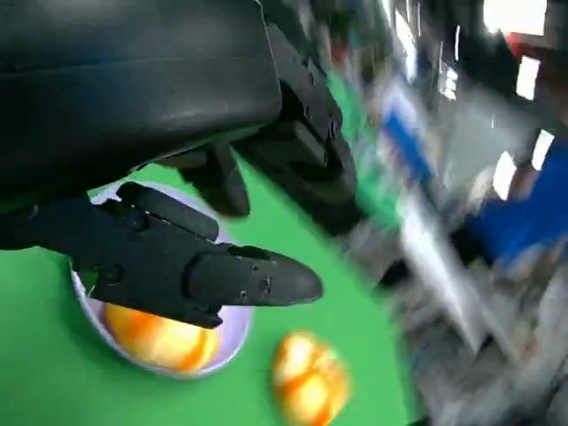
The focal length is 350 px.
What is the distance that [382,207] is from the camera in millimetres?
997

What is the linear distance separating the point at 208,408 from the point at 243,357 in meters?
0.071

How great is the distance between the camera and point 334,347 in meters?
0.502

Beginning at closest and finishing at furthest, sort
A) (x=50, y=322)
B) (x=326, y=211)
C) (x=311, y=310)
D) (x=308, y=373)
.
(x=50, y=322) < (x=308, y=373) < (x=311, y=310) < (x=326, y=211)

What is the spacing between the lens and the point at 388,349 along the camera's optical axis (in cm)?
63.5

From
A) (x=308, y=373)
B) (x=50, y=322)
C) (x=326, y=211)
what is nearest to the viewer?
(x=50, y=322)

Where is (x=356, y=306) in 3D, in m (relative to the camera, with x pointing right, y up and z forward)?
(0.123, -0.169, 0.637)

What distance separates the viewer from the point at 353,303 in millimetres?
638

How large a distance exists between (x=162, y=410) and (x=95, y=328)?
8.2 centimetres

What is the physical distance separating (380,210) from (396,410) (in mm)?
564

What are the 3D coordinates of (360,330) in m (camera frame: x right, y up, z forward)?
(0.123, -0.199, 0.596)

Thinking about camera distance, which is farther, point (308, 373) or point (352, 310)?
point (352, 310)

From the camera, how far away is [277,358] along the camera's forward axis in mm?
381

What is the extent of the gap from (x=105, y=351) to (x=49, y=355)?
0.124ft

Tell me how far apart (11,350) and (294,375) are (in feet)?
0.795

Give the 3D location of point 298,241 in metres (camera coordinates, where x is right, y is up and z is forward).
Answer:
(0.017, -0.048, 0.612)

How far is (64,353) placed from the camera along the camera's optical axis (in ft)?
0.789

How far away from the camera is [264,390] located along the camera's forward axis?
1.172 ft

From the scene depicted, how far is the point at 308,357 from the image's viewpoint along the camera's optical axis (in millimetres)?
384

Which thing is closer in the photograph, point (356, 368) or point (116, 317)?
point (116, 317)

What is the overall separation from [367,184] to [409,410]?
60.1 cm

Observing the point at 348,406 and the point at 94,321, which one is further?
the point at 348,406

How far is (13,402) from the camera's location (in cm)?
20.6
